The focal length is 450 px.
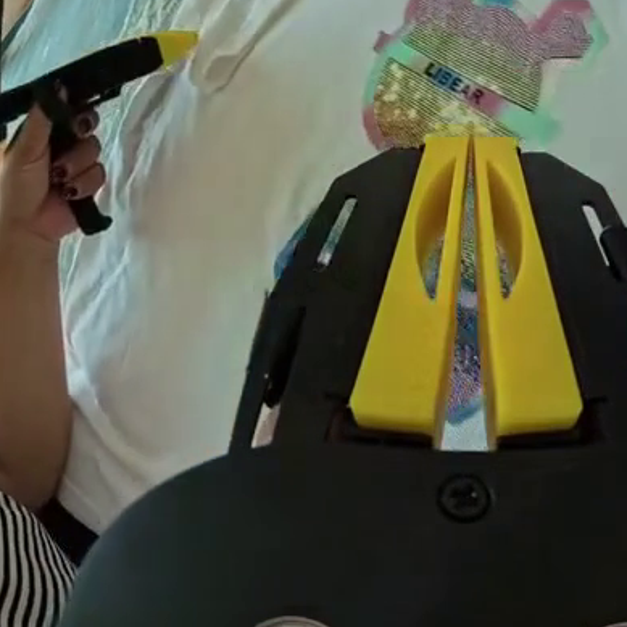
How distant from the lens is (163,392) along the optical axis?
51.9 centimetres

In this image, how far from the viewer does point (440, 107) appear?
0.995ft

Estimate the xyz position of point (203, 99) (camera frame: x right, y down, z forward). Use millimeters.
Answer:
(-132, -221, 468)

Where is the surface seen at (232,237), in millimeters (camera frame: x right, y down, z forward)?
(-79, -69, 444)

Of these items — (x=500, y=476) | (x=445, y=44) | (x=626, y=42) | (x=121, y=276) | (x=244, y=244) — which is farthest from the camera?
(x=121, y=276)

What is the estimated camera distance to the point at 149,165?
53.1 centimetres

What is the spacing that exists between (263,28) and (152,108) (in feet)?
0.64

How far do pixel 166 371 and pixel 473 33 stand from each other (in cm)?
45.3

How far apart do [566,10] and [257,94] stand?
0.30 meters

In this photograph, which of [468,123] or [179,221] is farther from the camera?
[179,221]

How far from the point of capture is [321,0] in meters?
0.37

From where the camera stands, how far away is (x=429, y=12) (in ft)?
0.98

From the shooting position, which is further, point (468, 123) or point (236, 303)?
point (236, 303)

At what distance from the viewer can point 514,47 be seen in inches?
10.30

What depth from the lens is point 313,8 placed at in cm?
37.3

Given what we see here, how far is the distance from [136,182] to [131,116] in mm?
94

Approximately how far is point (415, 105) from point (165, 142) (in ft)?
1.06

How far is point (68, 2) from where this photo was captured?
0.78 metres

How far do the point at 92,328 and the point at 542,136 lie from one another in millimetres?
587

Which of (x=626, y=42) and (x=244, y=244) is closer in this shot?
(x=626, y=42)

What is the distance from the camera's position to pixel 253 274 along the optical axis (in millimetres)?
429

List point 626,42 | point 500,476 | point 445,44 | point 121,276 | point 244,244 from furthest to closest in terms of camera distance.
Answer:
1. point 121,276
2. point 244,244
3. point 445,44
4. point 626,42
5. point 500,476

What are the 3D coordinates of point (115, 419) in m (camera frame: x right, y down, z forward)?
(-0.250, 0.143, 0.574)
